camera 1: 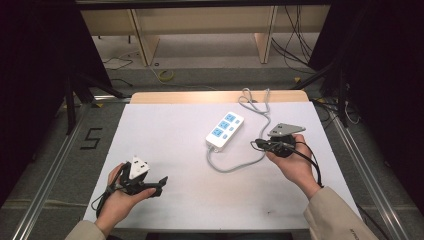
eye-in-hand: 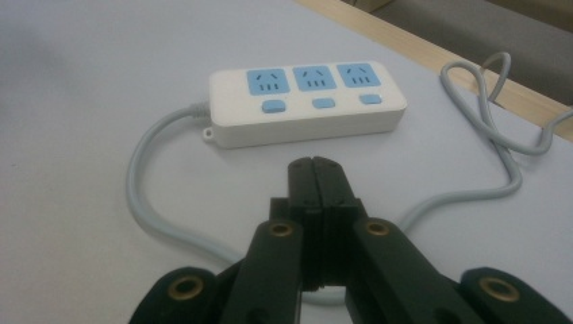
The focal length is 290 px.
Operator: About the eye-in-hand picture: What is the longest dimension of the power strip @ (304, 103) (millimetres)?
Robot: 164 mm.
